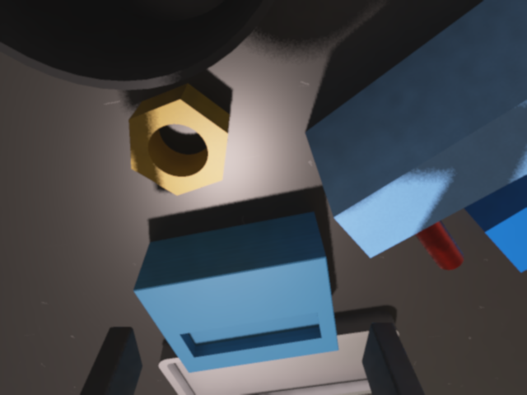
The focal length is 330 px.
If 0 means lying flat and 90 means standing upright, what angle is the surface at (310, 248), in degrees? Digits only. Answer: 90
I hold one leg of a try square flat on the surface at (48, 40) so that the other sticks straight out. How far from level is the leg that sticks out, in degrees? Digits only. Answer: 1
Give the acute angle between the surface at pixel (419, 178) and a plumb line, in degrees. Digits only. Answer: 90
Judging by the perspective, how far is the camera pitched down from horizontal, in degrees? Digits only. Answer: 55
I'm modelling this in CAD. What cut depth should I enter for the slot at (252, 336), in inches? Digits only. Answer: 0.3
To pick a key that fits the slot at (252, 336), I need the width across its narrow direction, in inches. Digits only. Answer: 1.0
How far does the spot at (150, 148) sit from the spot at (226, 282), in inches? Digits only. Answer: 2.9
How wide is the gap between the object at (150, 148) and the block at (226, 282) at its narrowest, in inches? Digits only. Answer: 1.6
